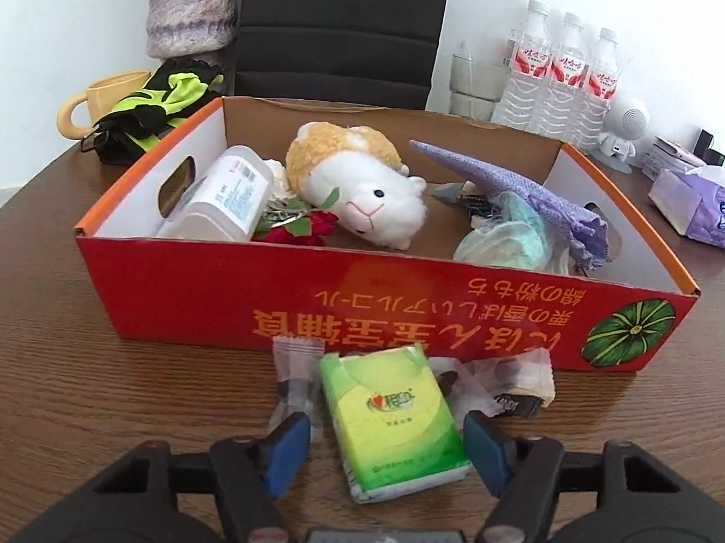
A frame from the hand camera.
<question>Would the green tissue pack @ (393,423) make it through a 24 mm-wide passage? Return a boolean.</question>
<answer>false</answer>
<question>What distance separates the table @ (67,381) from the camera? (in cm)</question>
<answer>16.4 cm</answer>
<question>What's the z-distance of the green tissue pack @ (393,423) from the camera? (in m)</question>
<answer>0.161 m</answer>
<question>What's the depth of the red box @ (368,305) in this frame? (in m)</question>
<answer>0.174 m</answer>
